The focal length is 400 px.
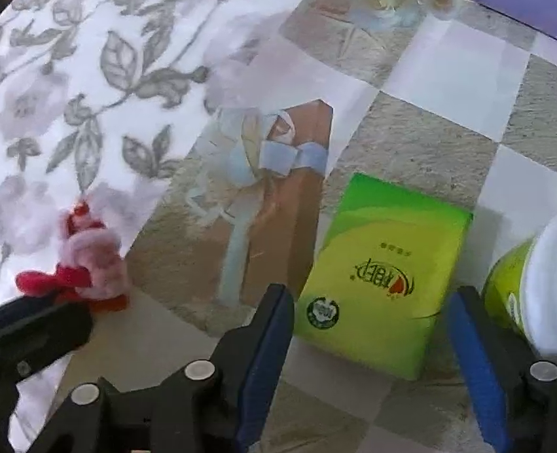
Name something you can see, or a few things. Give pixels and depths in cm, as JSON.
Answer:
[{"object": "green tissue pack", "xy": [384, 277], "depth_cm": 13.1}, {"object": "patterned tablecloth", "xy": [427, 93], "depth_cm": 17.5}]

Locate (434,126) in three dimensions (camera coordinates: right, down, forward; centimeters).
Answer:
(7.0, -4.5, 16.9)

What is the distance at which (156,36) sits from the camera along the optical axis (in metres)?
0.222

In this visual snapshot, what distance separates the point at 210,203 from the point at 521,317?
123 mm

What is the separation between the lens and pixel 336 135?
174 mm

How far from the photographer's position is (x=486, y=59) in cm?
17.5

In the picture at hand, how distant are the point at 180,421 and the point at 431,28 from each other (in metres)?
0.210

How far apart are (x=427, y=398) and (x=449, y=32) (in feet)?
0.599

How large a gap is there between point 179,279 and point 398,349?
3.51 inches

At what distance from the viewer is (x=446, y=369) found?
13.9 centimetres

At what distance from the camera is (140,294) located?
0.515 ft

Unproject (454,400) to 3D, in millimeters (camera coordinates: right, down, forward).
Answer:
(64, 70, 135)

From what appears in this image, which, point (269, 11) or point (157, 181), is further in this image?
point (269, 11)

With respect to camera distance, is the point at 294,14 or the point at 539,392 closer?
the point at 539,392

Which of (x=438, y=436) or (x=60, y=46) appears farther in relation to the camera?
(x=60, y=46)

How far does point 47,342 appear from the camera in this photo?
0.122 meters

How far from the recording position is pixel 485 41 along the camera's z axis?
0.179 metres

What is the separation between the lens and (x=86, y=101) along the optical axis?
217mm
